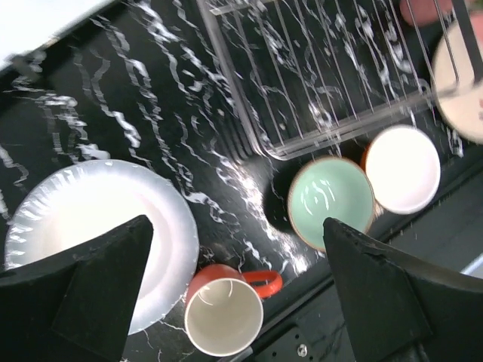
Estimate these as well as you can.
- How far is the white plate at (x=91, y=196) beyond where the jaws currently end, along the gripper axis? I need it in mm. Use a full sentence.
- For the fingertips to be even with the white plate at (x=91, y=196), the arm must advance 134 mm.
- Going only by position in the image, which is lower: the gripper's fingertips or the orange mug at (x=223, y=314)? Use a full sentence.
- The orange mug at (x=223, y=314) is lower in the image.
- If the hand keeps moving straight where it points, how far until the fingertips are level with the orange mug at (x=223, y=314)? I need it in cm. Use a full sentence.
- The approach depth from the fingertips to the orange mug at (x=223, y=314) is about 2.7 cm.
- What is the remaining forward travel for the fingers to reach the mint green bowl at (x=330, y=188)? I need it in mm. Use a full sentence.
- To be level with the mint green bowl at (x=330, y=188), the gripper must still advance 181 mm.
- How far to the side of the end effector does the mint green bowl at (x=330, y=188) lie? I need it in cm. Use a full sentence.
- Centering the tool tip on the mint green bowl at (x=330, y=188) calls for a sideways translation of 12.4 cm right.
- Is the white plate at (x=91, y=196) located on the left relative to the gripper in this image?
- Yep.
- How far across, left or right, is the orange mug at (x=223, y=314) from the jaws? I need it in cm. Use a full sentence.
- Seen from the wrist camera, the orange mug at (x=223, y=314) is offset from the fingertips by 2.1 cm left.
